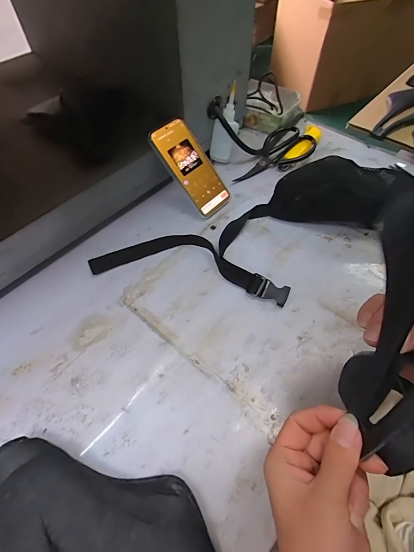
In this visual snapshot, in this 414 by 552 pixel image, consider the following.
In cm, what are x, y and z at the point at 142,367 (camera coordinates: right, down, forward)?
(-8.3, 11.8, 39.0)

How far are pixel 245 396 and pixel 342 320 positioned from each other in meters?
0.175

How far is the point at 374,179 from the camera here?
0.530 m

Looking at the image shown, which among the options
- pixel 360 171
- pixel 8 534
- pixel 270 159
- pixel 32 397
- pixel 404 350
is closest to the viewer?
pixel 404 350

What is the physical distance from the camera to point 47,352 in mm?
402

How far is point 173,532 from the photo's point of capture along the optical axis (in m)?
0.270

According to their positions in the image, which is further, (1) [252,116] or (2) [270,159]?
(1) [252,116]

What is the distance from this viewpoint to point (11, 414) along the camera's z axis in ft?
1.179

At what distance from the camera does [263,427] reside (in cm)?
34.7

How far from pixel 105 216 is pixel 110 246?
51mm

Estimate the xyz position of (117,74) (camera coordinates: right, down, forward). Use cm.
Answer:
(-18.2, -40.9, 62.6)

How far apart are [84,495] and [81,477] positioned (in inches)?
0.69

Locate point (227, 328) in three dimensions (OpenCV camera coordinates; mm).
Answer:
(28, 72, 419)

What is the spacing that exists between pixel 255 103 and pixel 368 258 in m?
0.448

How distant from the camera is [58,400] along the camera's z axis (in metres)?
0.368

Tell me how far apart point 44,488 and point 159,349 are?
182 mm

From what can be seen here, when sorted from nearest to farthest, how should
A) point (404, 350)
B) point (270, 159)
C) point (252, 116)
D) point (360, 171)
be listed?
point (404, 350), point (360, 171), point (270, 159), point (252, 116)

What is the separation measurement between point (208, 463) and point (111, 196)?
1.328 ft

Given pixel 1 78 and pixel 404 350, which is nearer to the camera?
pixel 404 350

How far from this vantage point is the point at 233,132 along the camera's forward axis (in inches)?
22.66

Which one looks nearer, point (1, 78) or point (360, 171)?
point (360, 171)

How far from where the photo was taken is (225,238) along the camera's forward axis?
0.499 m

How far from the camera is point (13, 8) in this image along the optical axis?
2.254ft
